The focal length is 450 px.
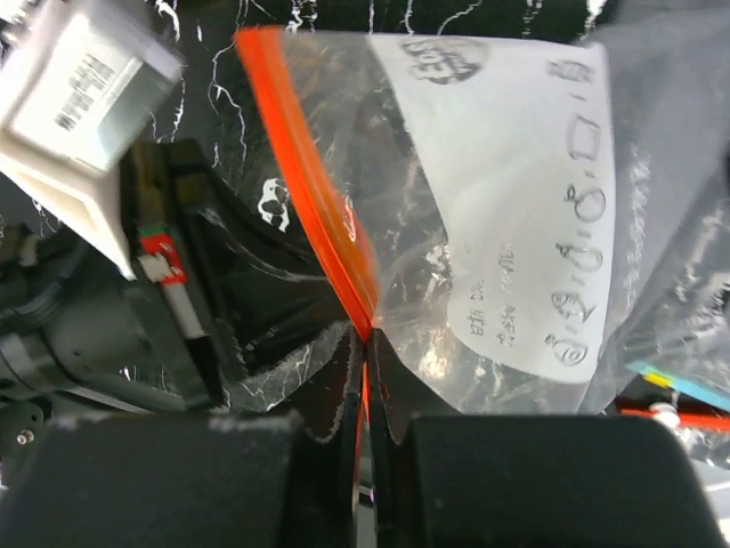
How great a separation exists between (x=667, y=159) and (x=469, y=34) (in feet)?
0.479

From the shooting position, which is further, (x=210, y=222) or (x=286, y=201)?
(x=286, y=201)

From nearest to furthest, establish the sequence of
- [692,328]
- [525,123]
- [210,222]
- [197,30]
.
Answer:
[210,222] < [525,123] < [692,328] < [197,30]

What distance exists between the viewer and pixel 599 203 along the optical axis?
26.4 cm

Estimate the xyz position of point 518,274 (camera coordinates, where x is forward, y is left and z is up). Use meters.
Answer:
(0.267, -0.089, 0.003)

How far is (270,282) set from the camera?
18.2 cm

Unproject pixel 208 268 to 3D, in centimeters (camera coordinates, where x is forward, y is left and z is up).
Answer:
(15.6, 5.7, 0.4)

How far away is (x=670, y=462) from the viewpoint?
0.105ft

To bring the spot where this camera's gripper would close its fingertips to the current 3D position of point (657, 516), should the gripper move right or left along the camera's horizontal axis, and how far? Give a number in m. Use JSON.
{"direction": "right", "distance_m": 0.021}

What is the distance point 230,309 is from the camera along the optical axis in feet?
0.579

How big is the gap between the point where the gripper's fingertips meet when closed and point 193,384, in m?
0.071

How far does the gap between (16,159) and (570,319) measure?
0.266 m

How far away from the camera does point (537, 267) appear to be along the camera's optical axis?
26.6cm

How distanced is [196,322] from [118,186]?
0.051 metres

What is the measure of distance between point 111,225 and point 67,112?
0.032m

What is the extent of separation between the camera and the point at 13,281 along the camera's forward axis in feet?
0.484

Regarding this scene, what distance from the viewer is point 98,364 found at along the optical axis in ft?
0.527

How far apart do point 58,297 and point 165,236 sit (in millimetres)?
48

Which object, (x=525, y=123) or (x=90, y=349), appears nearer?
(x=90, y=349)

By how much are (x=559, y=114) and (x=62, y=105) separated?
0.247 m

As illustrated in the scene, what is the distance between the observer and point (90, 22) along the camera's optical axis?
95mm

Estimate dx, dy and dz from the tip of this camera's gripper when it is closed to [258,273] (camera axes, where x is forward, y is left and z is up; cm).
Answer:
(2.6, 4.2, 2.2)

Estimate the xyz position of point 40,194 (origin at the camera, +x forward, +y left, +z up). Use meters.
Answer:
(0.112, 0.084, 0.021)

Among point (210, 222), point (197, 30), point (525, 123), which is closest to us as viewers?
point (210, 222)

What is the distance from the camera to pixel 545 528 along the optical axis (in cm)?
2.9

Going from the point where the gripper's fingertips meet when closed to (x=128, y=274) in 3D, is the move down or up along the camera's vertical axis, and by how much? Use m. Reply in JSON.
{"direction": "up", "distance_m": 0.021}

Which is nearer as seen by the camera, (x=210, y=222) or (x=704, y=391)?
(x=210, y=222)
